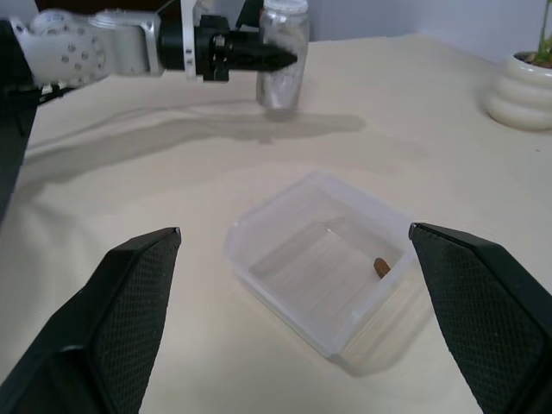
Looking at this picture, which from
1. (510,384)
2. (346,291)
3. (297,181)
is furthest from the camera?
(297,181)

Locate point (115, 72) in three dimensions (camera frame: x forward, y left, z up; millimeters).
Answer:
(331, 153, 132)

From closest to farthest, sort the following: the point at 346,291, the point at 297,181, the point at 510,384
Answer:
the point at 510,384, the point at 346,291, the point at 297,181

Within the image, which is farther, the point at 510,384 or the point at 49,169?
the point at 49,169

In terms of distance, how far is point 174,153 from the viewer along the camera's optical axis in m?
0.39

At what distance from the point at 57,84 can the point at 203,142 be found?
6.18 inches

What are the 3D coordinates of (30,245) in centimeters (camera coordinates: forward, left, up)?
(28.3, 20.2, -3.3)

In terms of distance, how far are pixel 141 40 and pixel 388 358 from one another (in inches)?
13.40

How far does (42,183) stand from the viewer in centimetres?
34.4

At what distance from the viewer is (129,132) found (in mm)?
417

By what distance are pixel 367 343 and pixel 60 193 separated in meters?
0.31

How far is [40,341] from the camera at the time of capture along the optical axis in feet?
0.19

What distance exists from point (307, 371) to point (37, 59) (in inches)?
13.10

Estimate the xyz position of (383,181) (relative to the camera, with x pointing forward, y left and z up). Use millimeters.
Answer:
(361, -120, 27)

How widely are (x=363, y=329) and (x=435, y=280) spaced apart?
0.528 feet

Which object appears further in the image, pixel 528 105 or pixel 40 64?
pixel 528 105

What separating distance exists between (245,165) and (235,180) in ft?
0.10

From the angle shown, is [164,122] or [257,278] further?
[164,122]

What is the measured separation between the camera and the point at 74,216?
0.31 meters

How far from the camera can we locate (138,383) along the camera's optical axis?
0.07 meters

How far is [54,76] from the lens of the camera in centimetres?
30.6

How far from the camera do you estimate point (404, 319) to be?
0.795ft

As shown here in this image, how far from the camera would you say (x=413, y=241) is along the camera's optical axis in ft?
0.34
